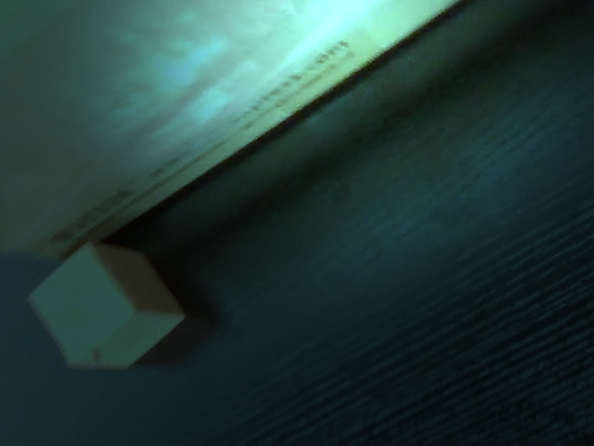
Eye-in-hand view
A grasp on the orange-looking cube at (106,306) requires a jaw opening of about 0.050 metres.
